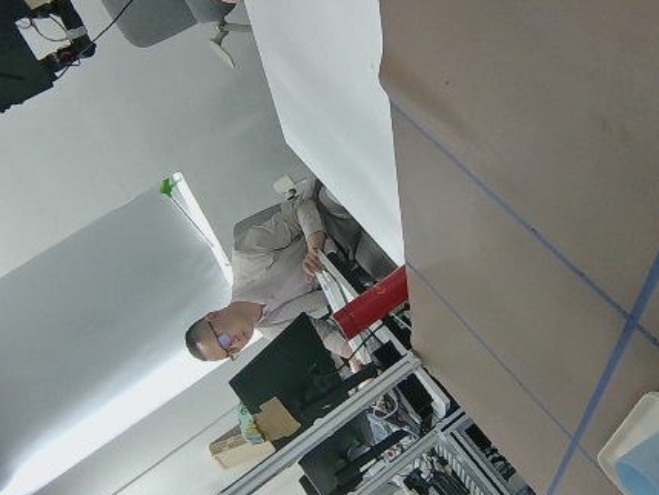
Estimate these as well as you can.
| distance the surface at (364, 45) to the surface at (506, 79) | 52.4 cm. |
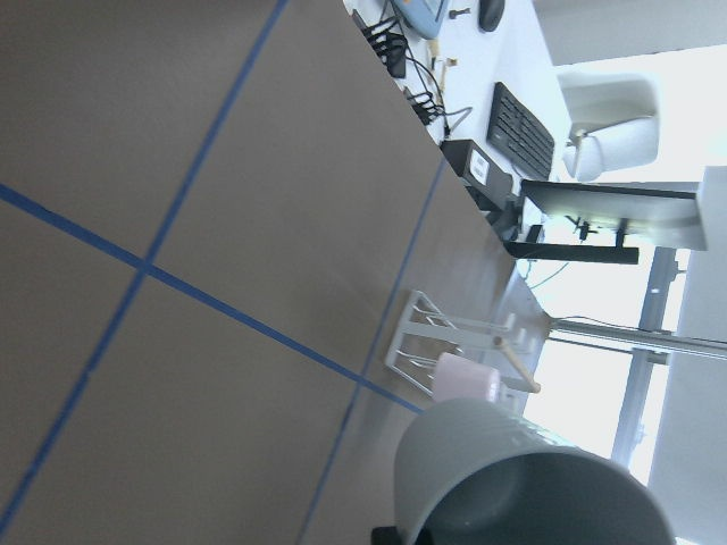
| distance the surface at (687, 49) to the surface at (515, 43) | 114.0 cm. |
